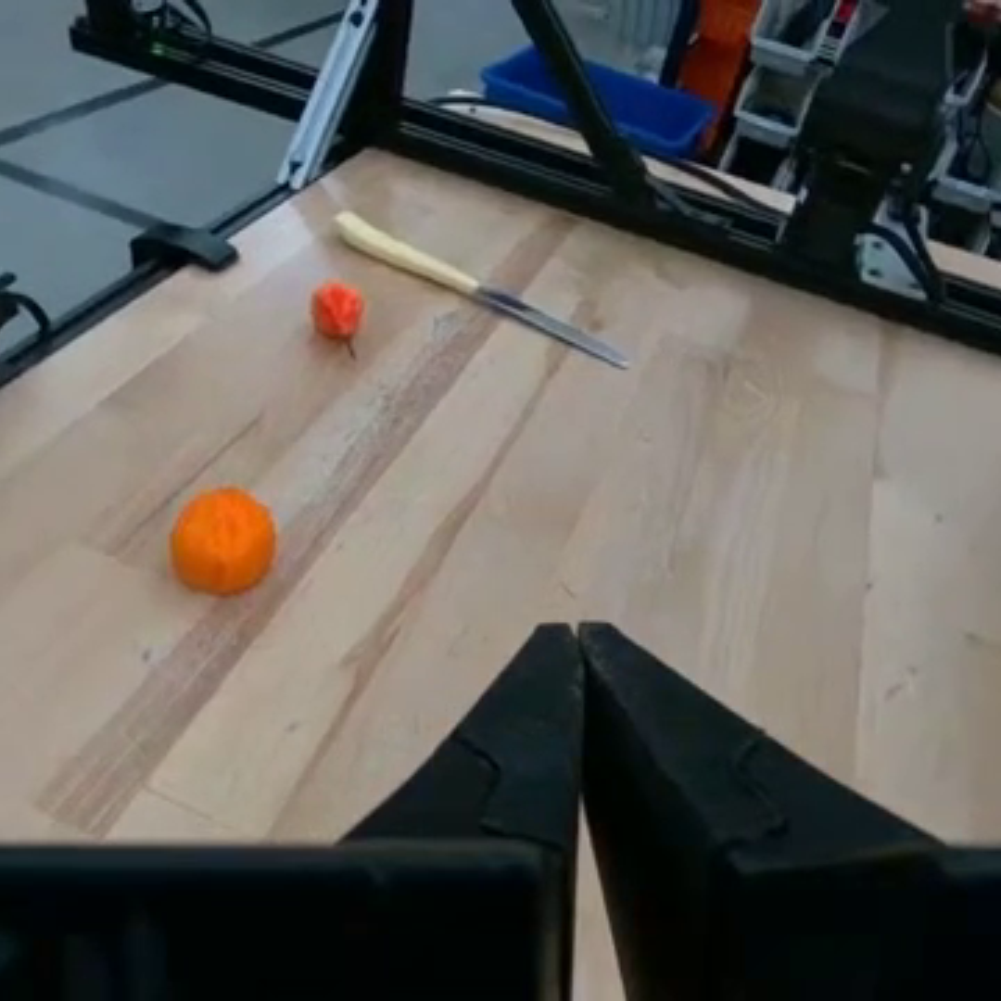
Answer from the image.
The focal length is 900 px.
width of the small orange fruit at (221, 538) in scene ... 1.6 inches.
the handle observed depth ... 22.9 inches.
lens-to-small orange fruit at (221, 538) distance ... 13.8 inches.
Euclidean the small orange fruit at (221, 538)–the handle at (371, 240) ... 11.7 inches.
